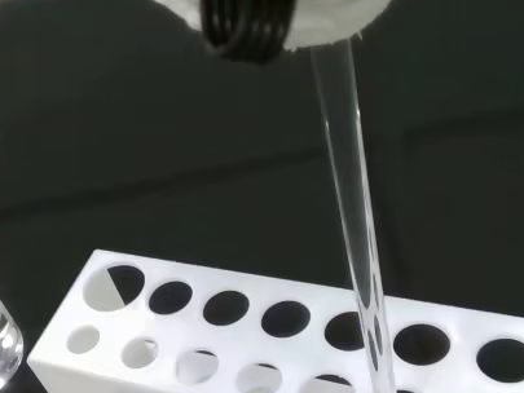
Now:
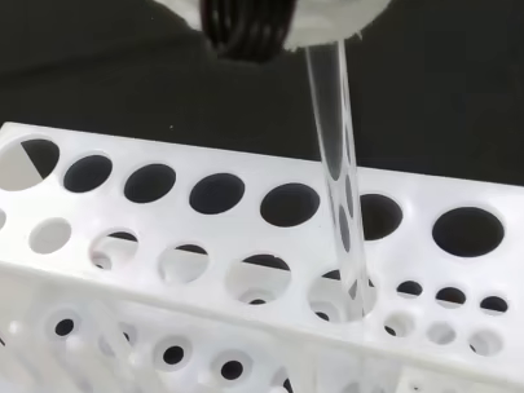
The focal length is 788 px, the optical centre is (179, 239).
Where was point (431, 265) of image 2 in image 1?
[476, 389]
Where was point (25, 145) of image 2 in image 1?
[111, 270]
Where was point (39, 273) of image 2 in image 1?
[131, 385]
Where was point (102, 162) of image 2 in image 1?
[183, 288]
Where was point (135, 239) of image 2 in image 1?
[215, 358]
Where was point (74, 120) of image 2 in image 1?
[138, 240]
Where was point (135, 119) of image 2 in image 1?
[194, 240]
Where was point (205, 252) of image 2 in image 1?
[276, 370]
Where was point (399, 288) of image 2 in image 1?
out of view
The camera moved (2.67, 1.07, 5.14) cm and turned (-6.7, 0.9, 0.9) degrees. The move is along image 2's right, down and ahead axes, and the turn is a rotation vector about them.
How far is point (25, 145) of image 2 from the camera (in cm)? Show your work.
Same point in image 1: (111, 270)
Lens distortion: small
With the camera's turn undone = (111, 270) rotated by (6.7, -0.9, -0.9) degrees = (98, 179)
Disparity in x = 98 − 25 = 73 px
Pixels from centre = 98 − 179 = -81 px
Depth = (focal length × move right − pixels from centre × move ahead) ÷ disparity = (788 × 2.67 − (-81) × 5.14) ÷ 73 = (2103.96 − (-416.34)) ÷ 73 = 2520.3 ÷ 73 = 34.5 cm
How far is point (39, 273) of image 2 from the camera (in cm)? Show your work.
Same point in image 1: (131, 385)
Lens distortion: small
With the camera's turn undone = (131, 385) rotated by (6.7, -0.9, -0.9) degrees = (121, 292)
Disparity in x = 121 − 39 = 82 px
Pixels from centre = 121 − 179 = -58 px
Depth = (focal length × move right − pixels from centre × move ahead) ÷ disparity = (788 × 2.67 − (-58) × 5.14) ÷ 82 = (2103.96 − (-298.12)) ÷ 82 = 2402.08 ÷ 82 = 29.3 cm
